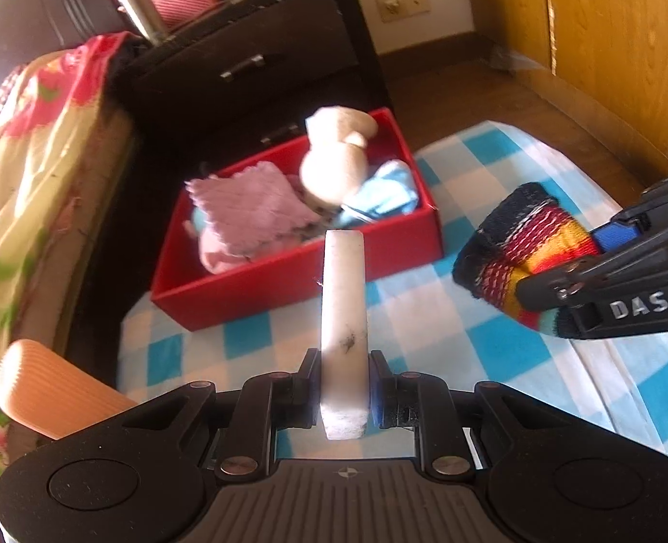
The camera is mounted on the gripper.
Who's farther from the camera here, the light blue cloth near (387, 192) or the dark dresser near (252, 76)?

From the camera's viewpoint, the farther of the light blue cloth near (387, 192) and the dark dresser near (252, 76) is the dark dresser.

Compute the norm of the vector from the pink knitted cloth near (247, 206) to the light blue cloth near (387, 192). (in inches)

Taking depth into account, the pink knitted cloth near (247, 206) and the light blue cloth near (387, 192) are 5.3 in apart.

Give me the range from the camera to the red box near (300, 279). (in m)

In camera coordinates, the red box near (300, 279) has a depth of 0.332 m.

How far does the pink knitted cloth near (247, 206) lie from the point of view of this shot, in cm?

Along the camera's viewing axis, the pink knitted cloth near (247, 206) is 34.3 cm out.

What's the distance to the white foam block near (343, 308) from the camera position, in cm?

In camera coordinates, the white foam block near (343, 308) has a depth of 15.7 cm.

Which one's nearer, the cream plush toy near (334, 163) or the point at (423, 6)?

The nearer to the camera, of the cream plush toy near (334, 163) and the point at (423, 6), is the cream plush toy near (334, 163).

